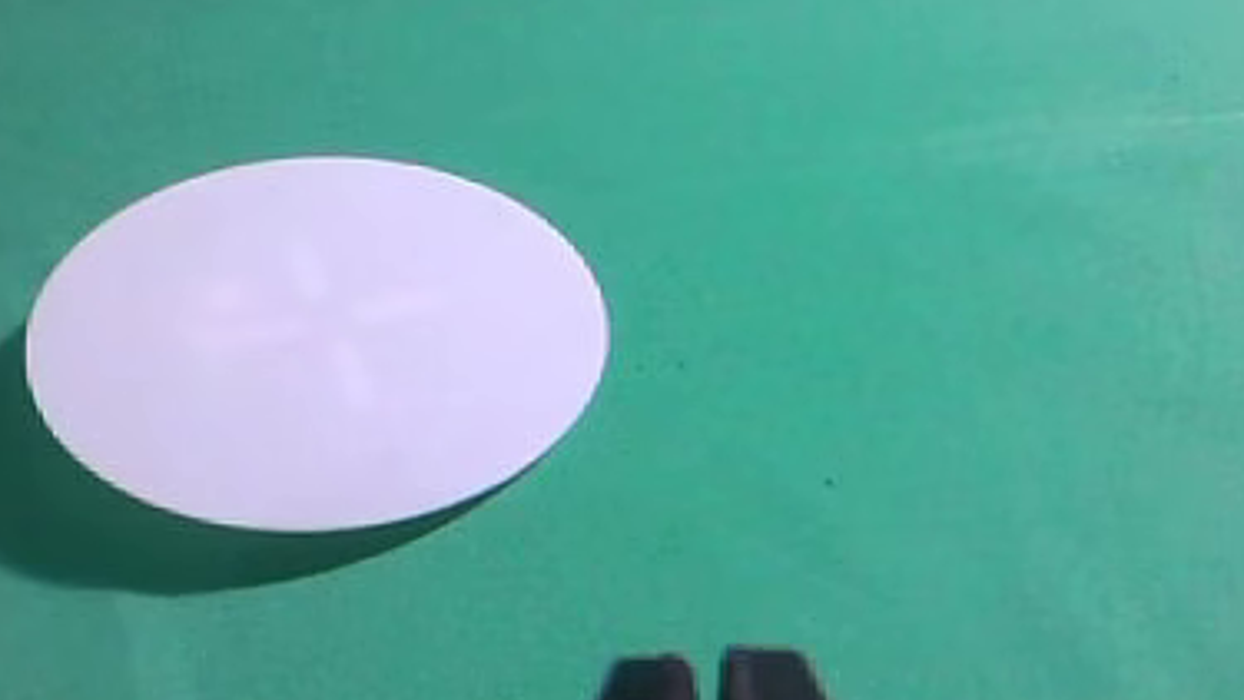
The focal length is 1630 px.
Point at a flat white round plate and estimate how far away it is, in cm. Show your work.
Position in the image: (313, 343)
Edges: (28, 343), (608, 343)
Span in pixels = 608 - 28 = 580 px
Physical span ≈ 11.8 cm
Depth = focal length × physical span / span in pixels = 1630 × 11.8 / 580 = 33.2 cm
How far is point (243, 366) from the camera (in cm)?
33.5
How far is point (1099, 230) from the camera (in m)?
0.371
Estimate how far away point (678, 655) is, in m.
0.281
